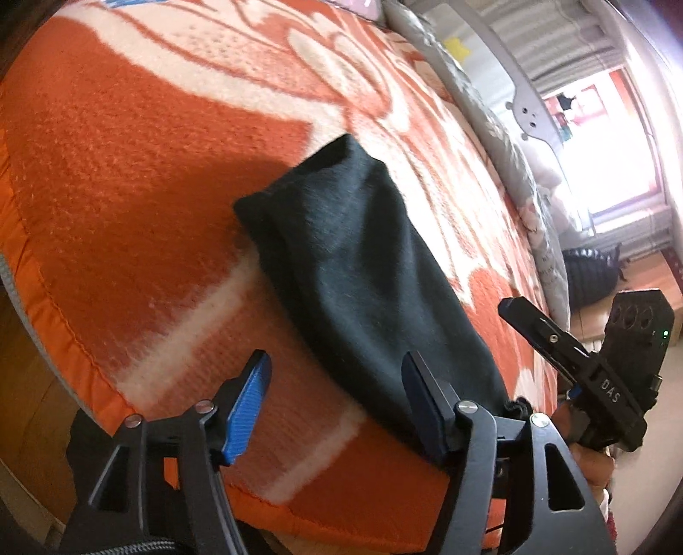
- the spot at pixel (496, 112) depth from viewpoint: 112.1 cm.
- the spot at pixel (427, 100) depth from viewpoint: 54.9 cm.
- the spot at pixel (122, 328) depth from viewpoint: 9.8 cm.
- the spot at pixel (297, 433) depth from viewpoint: 14.3 cm.
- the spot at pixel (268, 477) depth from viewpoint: 12.4 cm.
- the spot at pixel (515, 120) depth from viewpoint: 107.8 cm.
